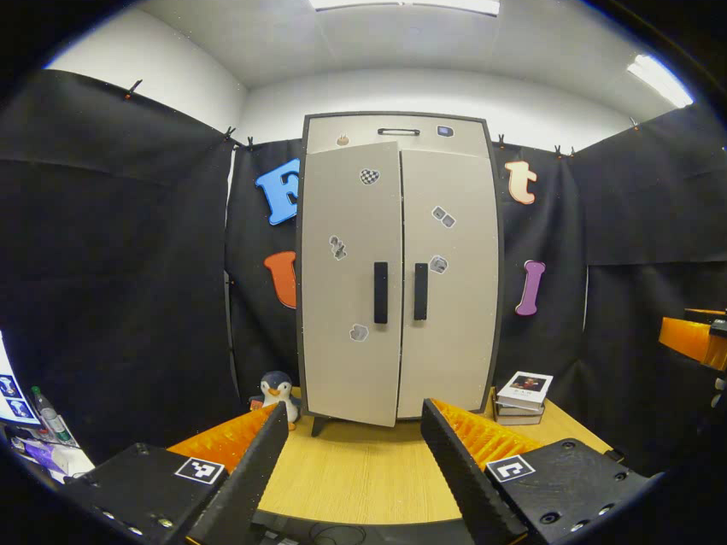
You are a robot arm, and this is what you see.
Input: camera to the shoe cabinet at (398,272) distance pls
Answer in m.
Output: 0.44 m
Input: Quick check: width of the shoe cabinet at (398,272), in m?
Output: 0.37 m
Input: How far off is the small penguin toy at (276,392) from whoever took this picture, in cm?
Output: 62 cm
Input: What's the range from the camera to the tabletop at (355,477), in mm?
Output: 451 mm
